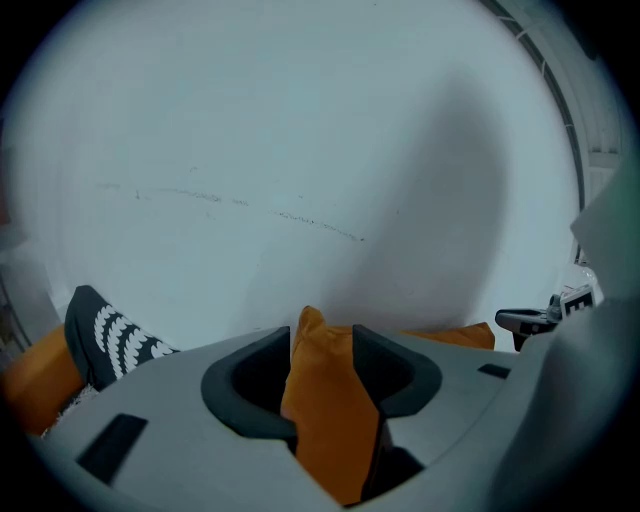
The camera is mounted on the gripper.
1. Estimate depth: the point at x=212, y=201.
Estimated at 15 centimeters.
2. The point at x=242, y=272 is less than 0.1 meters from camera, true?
No
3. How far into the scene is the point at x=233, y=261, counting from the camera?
Estimated at 17 centimeters.
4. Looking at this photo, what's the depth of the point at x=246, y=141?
Maybe 14 centimeters.
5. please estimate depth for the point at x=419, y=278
Approximately 20 centimeters.
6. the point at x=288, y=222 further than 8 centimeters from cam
Yes
